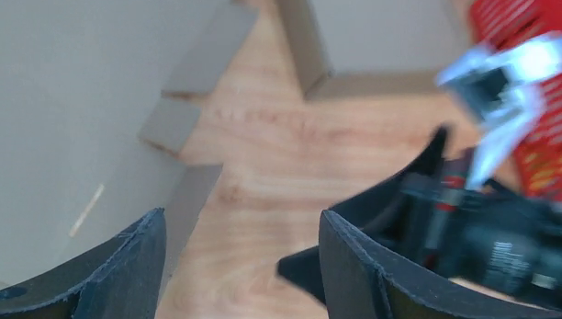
Query: Now find how far the surface at <493, 187> is from the surface at <35, 92>.
Result: 16.1 inches.
Query: Tell me which of the surface at <533, 12> and the surface at <388, 78> sits nearer to the lens.
Result: The surface at <388, 78>.
Query: the depth at the surface at <157, 88>?
Result: 17.5 inches.
